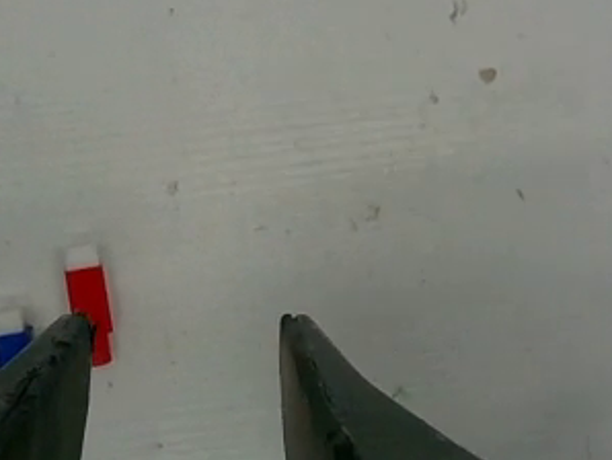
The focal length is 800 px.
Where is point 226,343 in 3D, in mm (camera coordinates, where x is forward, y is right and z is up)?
(287, -29, -41)

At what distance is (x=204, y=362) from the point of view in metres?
0.285

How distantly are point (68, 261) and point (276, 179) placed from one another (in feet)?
0.259

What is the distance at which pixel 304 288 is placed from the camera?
294 mm

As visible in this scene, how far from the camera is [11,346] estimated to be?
0.258 m

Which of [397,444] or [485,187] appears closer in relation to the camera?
[397,444]

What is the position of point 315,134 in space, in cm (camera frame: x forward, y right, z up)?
(29.4, 0.3, 3.5)

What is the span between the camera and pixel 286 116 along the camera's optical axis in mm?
291

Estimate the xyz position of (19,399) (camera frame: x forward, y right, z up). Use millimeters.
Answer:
(101, -37, -22)

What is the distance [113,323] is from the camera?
0.277 m

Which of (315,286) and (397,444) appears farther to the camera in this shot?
(315,286)

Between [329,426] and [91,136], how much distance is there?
20.2 centimetres

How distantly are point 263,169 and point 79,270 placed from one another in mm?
74

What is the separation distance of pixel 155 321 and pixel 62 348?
158 mm

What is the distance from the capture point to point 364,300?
0.300 meters

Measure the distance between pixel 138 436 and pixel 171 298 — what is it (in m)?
0.049

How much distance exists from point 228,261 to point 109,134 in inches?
2.43

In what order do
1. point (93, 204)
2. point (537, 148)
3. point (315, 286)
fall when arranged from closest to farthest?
point (93, 204)
point (315, 286)
point (537, 148)

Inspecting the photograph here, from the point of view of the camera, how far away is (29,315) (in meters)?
0.270

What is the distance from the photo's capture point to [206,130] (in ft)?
0.932

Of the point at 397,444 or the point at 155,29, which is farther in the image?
the point at 155,29

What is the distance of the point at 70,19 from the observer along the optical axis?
0.890 feet

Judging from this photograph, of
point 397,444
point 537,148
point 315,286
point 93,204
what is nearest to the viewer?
point 397,444
